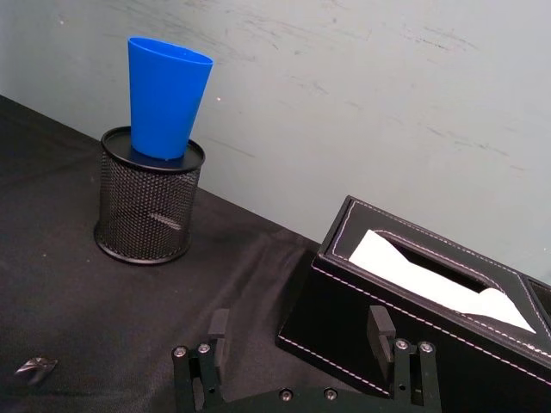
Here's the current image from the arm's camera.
**In the actual world, the blue cup at (168, 96) is how far from the black leather tissue box at (430, 301)?**
9.1in

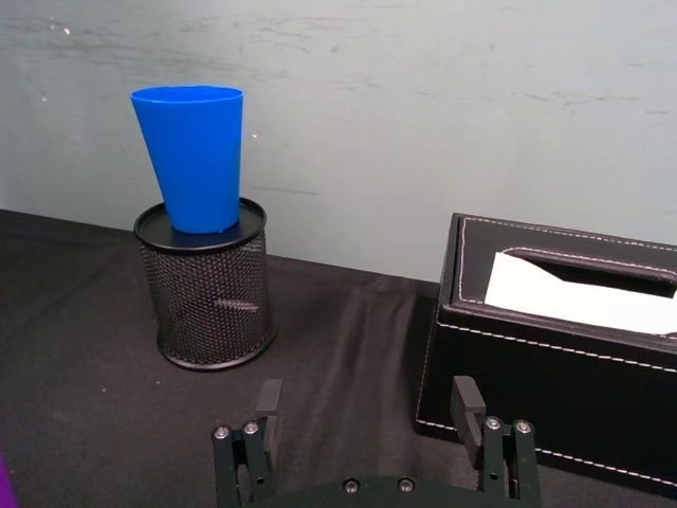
**In the actual world, the blue cup at (191, 158) is how far from the holder at (206, 287)?**
3.0in

